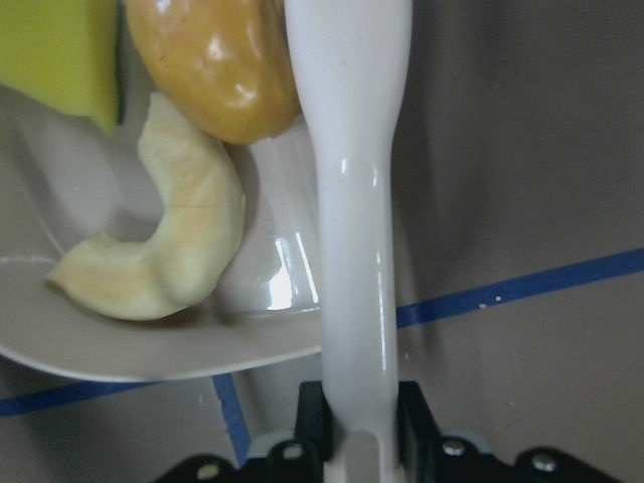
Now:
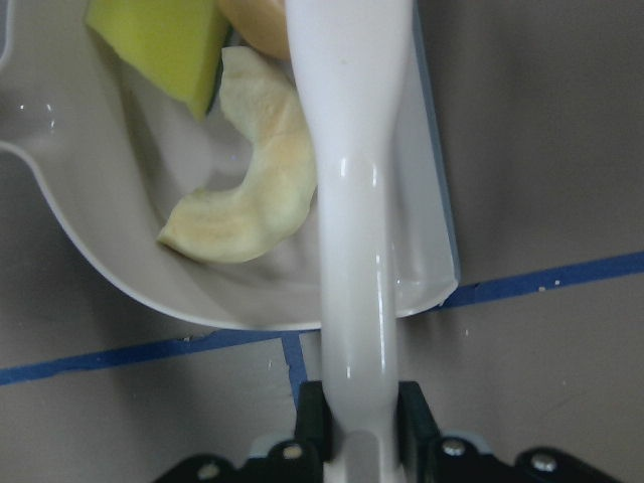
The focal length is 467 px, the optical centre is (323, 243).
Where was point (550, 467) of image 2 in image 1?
on the gripper
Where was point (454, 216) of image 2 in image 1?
hidden
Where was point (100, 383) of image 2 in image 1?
[13, 431]
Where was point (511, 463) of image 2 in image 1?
on the gripper
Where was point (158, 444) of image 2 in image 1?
out of view
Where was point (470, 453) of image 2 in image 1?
on the gripper
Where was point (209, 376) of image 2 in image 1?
[134, 418]
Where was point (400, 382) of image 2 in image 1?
on the gripper
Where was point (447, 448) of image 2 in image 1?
on the gripper
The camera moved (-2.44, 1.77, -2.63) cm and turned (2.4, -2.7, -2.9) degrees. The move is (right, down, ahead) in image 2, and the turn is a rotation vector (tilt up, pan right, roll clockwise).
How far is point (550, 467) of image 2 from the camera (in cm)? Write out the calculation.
Same point in image 1: it moves with the camera, so can't triangulate
Estimated depth ≈ 10.2 cm
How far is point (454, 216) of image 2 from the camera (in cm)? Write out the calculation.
Same point in image 1: hidden, so can't triangulate
Estimated depth ≈ 22.9 cm
